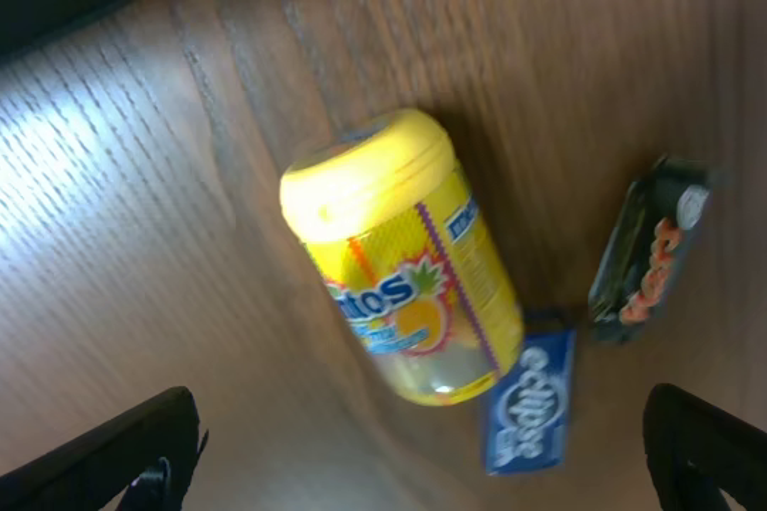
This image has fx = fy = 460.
### is the blue packet at pixel (x=529, y=396) on the gripper's right side
(yes/no)
Yes.

### how far from the container at pixel (x=381, y=213) are the gripper tips right now
Use cm. Round it.
About 6 cm straight-line.

### How far forward is the blue packet at pixel (x=529, y=396), measured from the fingertips along where the gripper points in cm? Round it.
Roughly 9 cm ahead of the tips.

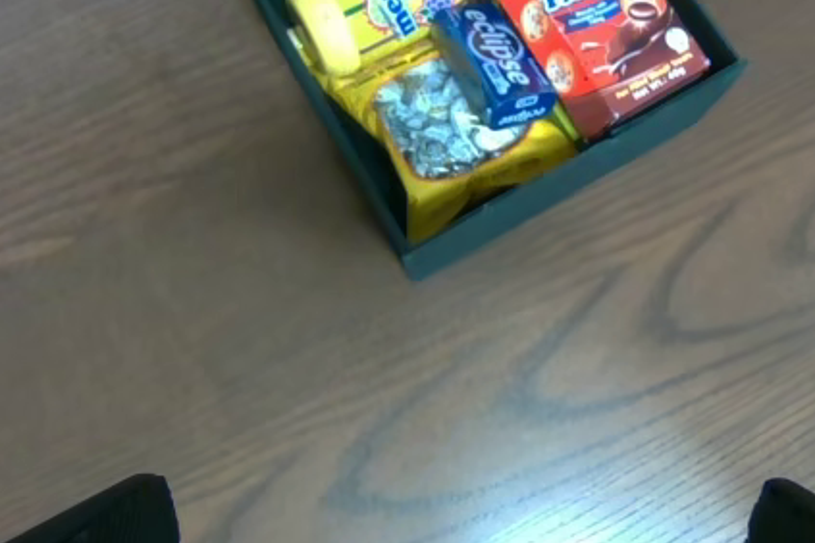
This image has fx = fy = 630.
### is the blue packet at pixel (x=496, y=68) on the gripper's right side
(yes/no)
Yes.

### how far from the yellow packet at pixel (x=461, y=160) are the gripper tips right now
Use cm. Round it.
About 27 cm straight-line.

### How far forward is the blue packet at pixel (x=496, y=68), measured from the fingertips along where the gripper points in cm? Round it.
Roughly 28 cm ahead of the tips.

